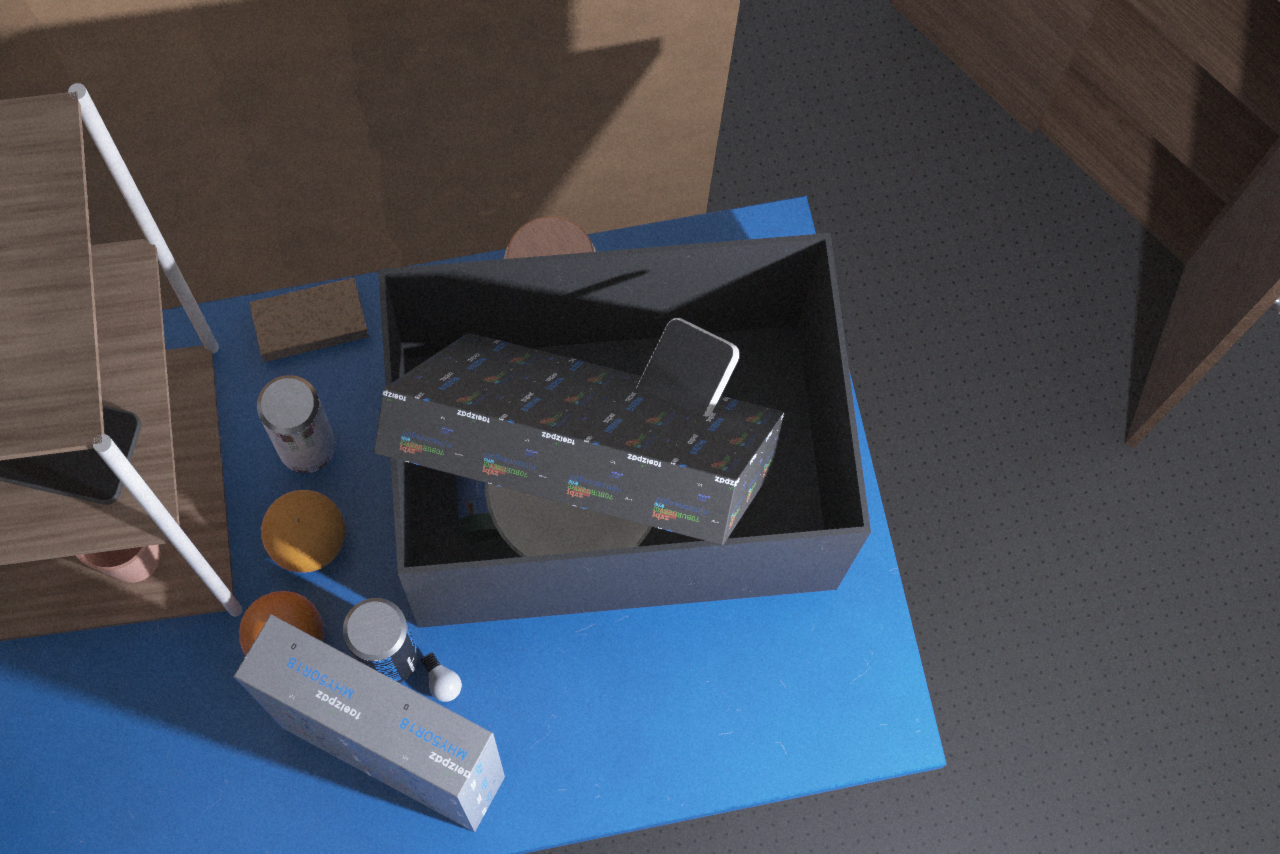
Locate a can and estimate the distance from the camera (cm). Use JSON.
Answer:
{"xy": [296, 423], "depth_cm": 171.3}

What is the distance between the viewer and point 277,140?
2.248 metres

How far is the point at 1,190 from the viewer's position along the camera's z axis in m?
1.339

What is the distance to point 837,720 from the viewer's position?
1789mm

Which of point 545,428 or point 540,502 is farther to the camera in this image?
point 540,502

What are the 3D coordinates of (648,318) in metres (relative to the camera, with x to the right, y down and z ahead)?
(0.008, -0.099, 1.831)

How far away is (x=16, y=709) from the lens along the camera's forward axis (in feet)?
5.801

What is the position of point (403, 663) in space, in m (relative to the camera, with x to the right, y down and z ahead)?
(-0.203, 0.203, 1.721)

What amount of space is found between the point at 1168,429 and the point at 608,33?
105.6 cm

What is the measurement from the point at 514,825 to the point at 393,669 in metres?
0.178

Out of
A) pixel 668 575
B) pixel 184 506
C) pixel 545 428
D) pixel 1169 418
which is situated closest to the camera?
pixel 545 428

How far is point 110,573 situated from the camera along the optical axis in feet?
5.655

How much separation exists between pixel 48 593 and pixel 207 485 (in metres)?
0.169

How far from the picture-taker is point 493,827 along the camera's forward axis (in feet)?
5.748

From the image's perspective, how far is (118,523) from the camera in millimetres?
1543

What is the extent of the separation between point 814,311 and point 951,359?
1035mm

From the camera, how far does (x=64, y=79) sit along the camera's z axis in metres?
2.022
